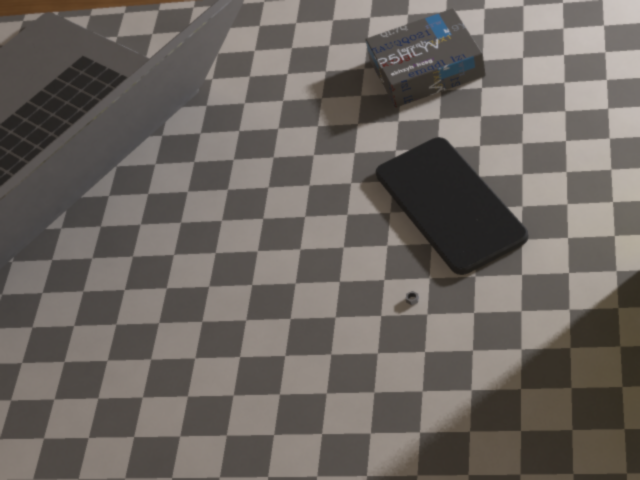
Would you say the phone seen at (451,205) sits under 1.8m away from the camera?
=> Yes.
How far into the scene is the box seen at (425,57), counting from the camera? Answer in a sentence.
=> It's roughly 1.27m from the lens.
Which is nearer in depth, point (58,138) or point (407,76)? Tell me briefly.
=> Going with point (58,138).
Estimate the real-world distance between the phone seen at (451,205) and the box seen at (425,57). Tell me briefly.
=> About 0.17m.
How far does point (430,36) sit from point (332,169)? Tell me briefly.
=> Approximately 0.16m.
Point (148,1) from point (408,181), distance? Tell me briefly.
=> Around 1.73m.
